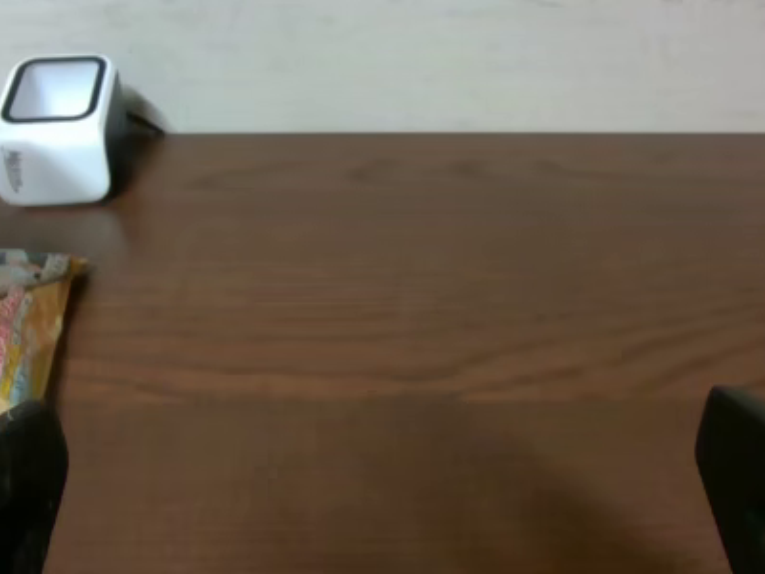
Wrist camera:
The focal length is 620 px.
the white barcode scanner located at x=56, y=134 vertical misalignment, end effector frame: down 5.7 centimeters
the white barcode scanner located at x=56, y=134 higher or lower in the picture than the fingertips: higher
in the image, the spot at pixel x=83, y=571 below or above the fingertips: below
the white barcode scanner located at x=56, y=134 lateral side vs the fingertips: left
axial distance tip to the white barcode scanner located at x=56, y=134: 37.3 centimeters
